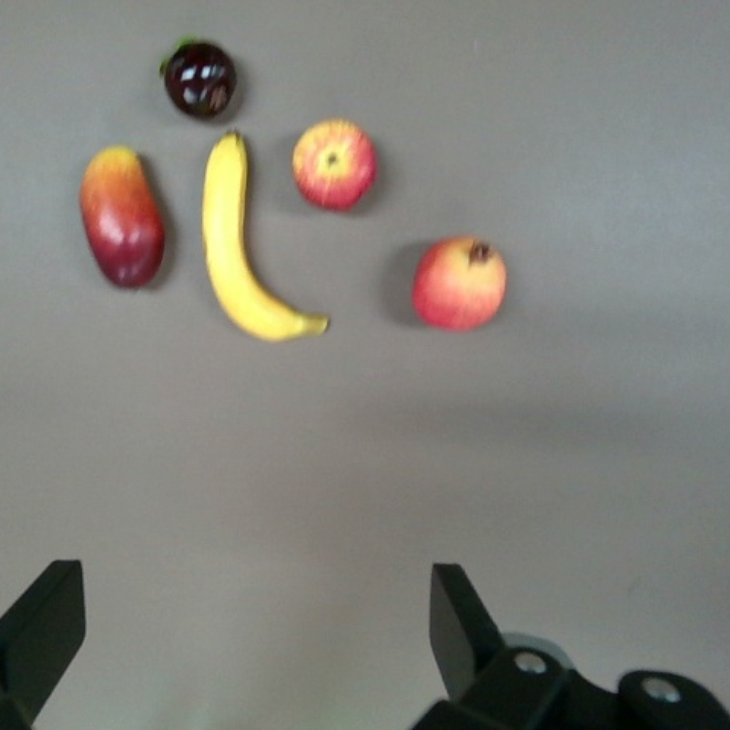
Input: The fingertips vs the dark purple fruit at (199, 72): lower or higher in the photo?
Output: lower
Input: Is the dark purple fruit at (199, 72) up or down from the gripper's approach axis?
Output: up
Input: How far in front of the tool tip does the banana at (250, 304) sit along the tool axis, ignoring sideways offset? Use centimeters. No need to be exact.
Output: 37 cm
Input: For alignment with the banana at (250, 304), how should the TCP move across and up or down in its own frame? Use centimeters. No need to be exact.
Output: 3 cm left and 9 cm up
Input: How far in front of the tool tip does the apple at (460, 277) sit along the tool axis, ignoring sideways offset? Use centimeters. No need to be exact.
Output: 32 cm
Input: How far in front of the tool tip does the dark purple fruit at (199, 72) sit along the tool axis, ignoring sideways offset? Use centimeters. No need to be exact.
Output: 33 cm
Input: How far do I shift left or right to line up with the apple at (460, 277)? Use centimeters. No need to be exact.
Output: 14 cm right
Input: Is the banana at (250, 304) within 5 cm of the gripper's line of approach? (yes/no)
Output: no
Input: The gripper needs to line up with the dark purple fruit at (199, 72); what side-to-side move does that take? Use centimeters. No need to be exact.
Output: 7 cm left
